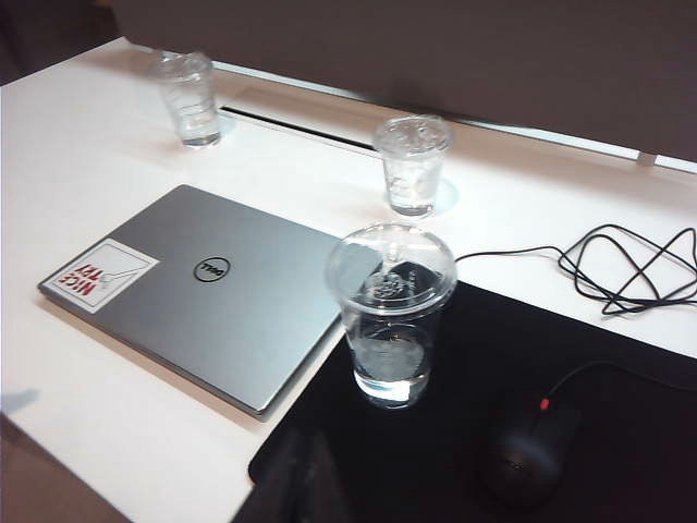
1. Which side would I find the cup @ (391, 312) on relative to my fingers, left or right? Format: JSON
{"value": "right"}
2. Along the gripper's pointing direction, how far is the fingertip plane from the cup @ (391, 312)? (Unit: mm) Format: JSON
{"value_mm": 203}
